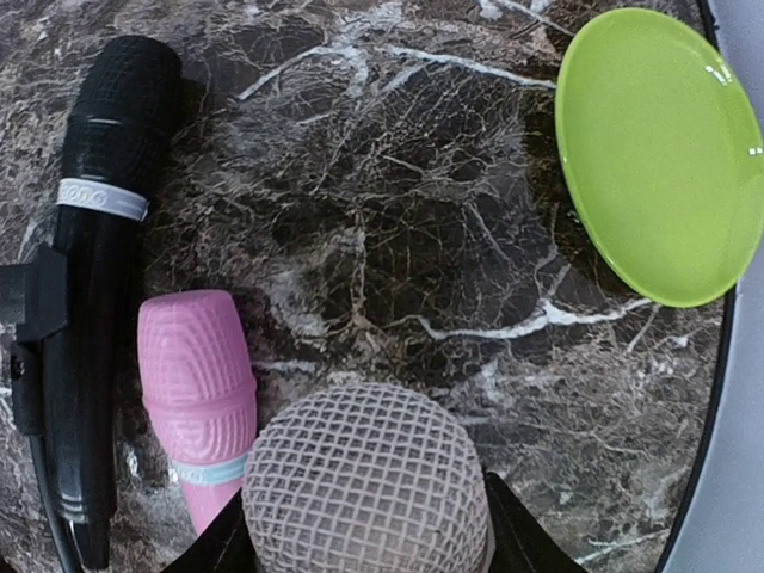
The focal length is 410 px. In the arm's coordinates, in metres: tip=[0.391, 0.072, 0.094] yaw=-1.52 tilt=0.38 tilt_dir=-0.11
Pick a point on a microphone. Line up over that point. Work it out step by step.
Microphone: pixel (364, 474)
Where the gripper would land: (361, 394)
Offset right in the picture ~ -0.003 m
Offset up in the picture ~ 0.023 m (measured parallel to the ground, though from here the point appears below the landing spot)
Picture right, in the arm's axes = (cos(yaw), sin(yaw)) = (cos(-1.52), sin(-1.52)) = (0.051, -0.999)
Picture up, in the arm's axes = (-sin(yaw), cos(yaw)) = (0.999, 0.051)
Move = offset right * picture right + offset up * picture up = -0.003 * (0.051, -0.999) + 0.023 * (0.999, 0.051) = (0.023, 0.004) m
Target = tip + move = (0.391, 0.072) + (0.023, 0.004) = (0.414, 0.076) m
Distance to move = sqrt(0.023**2 + 0.004**2) = 0.023 m
Lined up before the move (within 0.02 m)? 0.023 >= 0.02, so no
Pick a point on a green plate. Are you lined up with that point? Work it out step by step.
Green plate: pixel (659, 136)
Where the gripper would land: (361, 394)
Offset right in the picture ~ 0.149 m
Offset up in the picture ~ 0.121 m
Picture right, in the arm's axes = (cos(yaw), sin(yaw)) = (cos(-1.52), sin(-1.52)) = (0.051, -0.999)
Picture up, in the arm's axes = (-sin(yaw), cos(yaw)) = (0.999, 0.051)
Move = offset right * picture right + offset up * picture up = 0.149 * (0.051, -0.999) + 0.121 * (0.999, 0.051) = (0.128, -0.143) m
Target = tip + move = (0.391, 0.072) + (0.128, -0.143) = (0.519, -0.071) m
Distance to move = sqrt(0.128**2 + (-0.143)**2) = 0.192 m
Lined up (within 0.02 m)? 0.192 >= 0.02, so no
